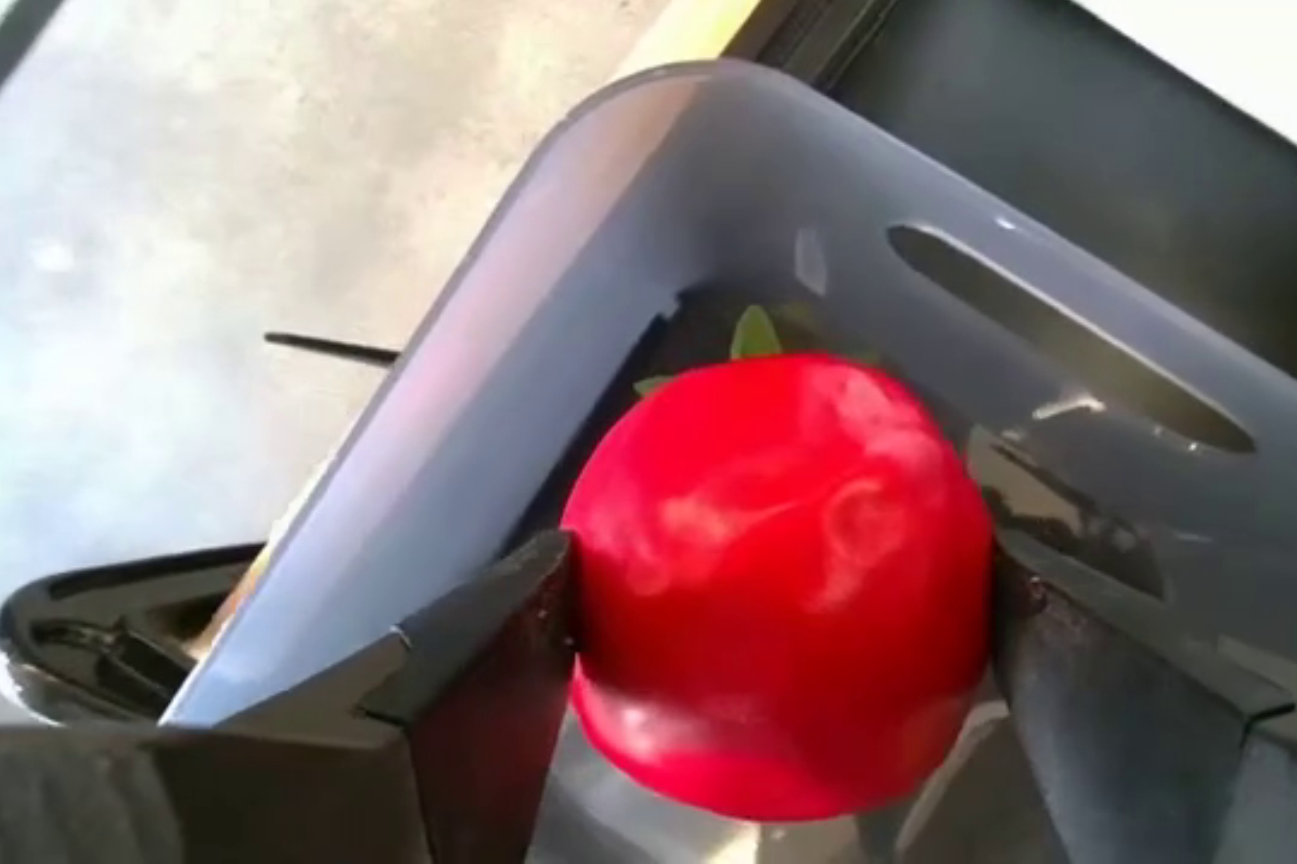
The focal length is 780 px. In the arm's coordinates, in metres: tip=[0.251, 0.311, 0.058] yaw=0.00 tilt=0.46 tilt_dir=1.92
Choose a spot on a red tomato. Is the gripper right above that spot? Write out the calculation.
Red tomato: pixel (783, 576)
Spot straight below the gripper: (789, 572)
Offset right in the picture: about 0.001 m
Offset up in the picture: about 0.001 m
Picture right, in the arm's axes = (cos(yaw), sin(yaw)) = (cos(0.00), sin(0.00)) = (1.000, 0.000)
Picture up, in the arm's axes = (-sin(yaw), cos(yaw)) = (0.000, 1.000)
Move = offset right * picture right + offset up * picture up = 0.001 * (1.000, 0.000) + 0.001 * (0.000, 1.000) = (0.001, 0.001) m
Target = tip + move = (0.251, 0.311) + (0.001, 0.001) = (0.252, 0.312) m
Distance to move = sqrt(0.001^2 + 0.001^2) = 0.001 m
Lined up (within 0.02 m)? 0.001 < 0.02, so yes
